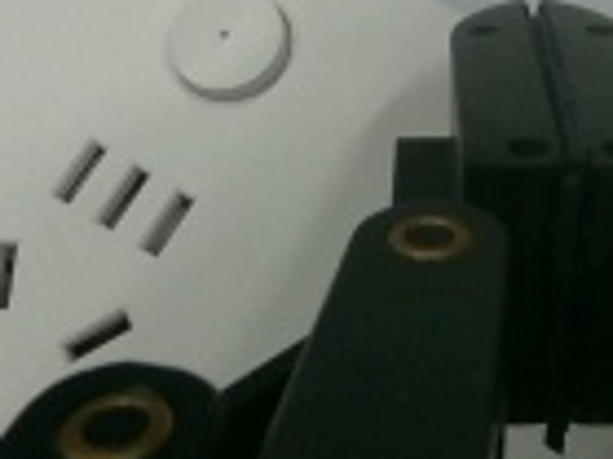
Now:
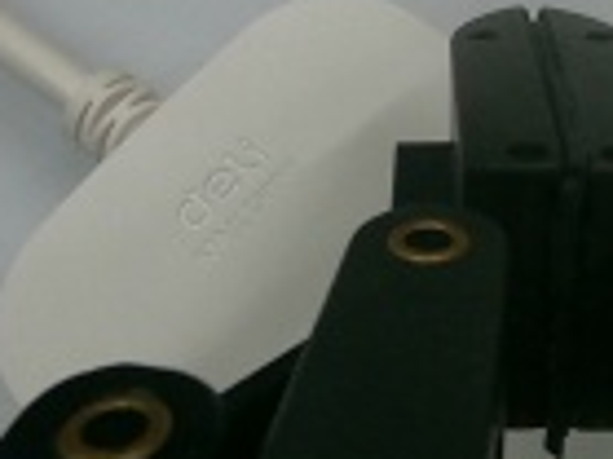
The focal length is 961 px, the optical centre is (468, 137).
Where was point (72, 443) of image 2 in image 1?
on the gripper
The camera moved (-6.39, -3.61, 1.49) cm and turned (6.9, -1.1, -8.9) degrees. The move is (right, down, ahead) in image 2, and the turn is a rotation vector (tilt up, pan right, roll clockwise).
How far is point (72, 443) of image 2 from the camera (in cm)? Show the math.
Same point in image 1: it moves with the camera, so can't triangulate
Depth ≈ 6.0 cm
